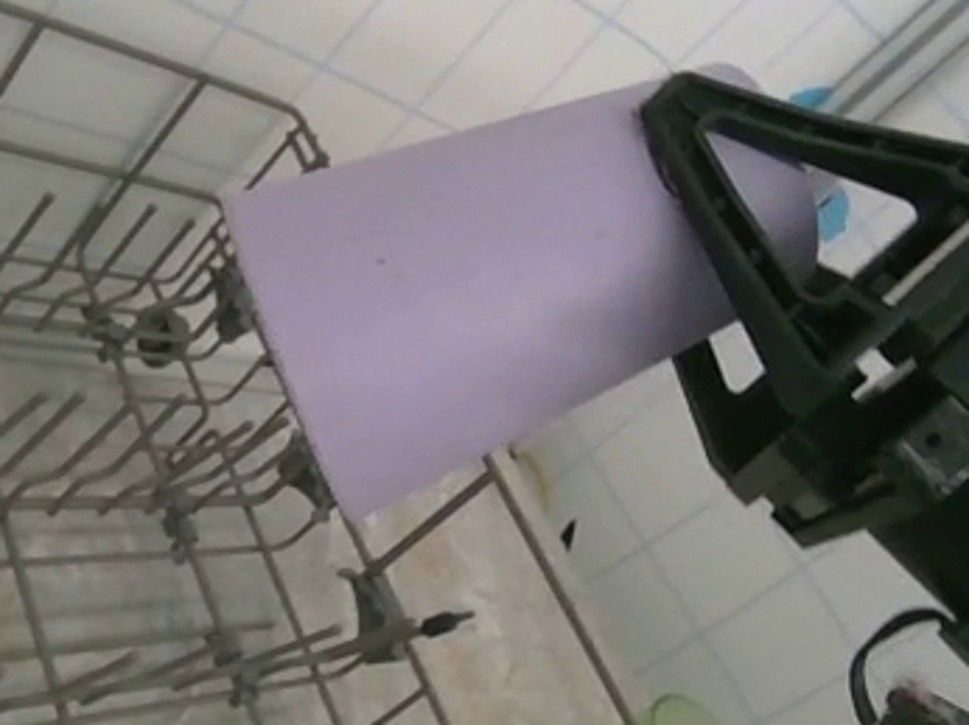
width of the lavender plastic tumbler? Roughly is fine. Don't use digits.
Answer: Four inches.
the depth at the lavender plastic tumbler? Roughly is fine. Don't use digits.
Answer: Nine inches.
